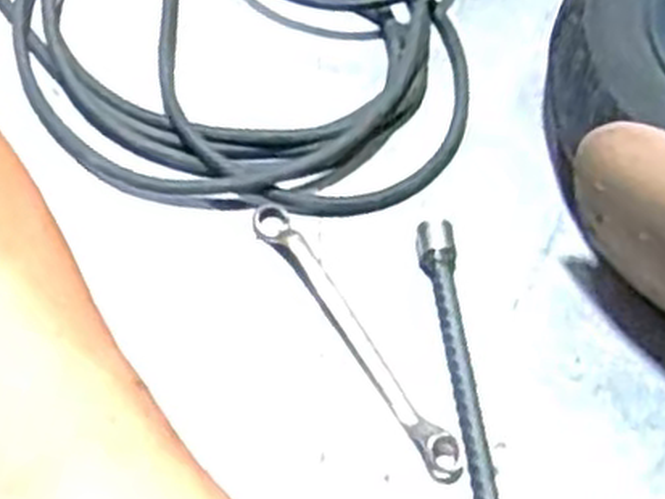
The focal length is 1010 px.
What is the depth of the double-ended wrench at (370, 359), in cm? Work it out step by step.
Edges: (263, 208), (459, 480)
True span across the line of sight ≈ 18.6 cm
Span in the image = sqrt((459 - 263)^2 + (480 - 208)^2) = 335 px
Distance = focal length * true span / span in the image = 1010 * 18.6 / 335 = 56.1 cm
